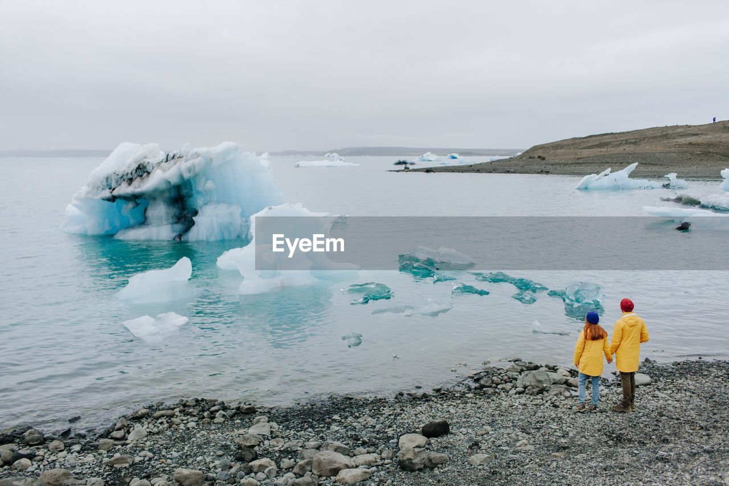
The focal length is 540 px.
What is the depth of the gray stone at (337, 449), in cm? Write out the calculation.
Edges: (322, 445), (349, 450)
Physical size ≈ 30.5 cm
Size in pixels = √((349 − 322)² + (450 − 445)²) = 27 px
Distance from the camera = focal length × physical size / size in pixels = 540 × 30.5 / 27 = 610.0 cm
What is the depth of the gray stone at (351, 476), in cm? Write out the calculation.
Edges: (335, 477), (371, 474)
Physical size ≈ 34.7 cm
Size in pixels = √((371 − 335)² + (477 − 474)²) = 36 px
Distance from the camera = focal length × physical size / size in pixels = 540 × 34.7 / 36 = 520.5 cm
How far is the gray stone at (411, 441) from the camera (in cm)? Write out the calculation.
Edges: (398, 442), (427, 439)
Physical size ≈ 32.2 cm
Size in pixels = √((427 − 398)² + (442 − 439)²) = 29 px
Distance from the camera = focal length × physical size / size in pixels = 540 × 32.2 / 29 = 599.6 cm
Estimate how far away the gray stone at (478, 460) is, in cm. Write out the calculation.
Edges: (467, 460), (493, 458)
Physical size ≈ 26.6 cm
Size in pixels = √((493 − 467)² + (460 − 458)²) = 26 px
Distance from the camera = focal length × physical size / size in pixels = 540 × 26.6 / 26 = 552.5 cm
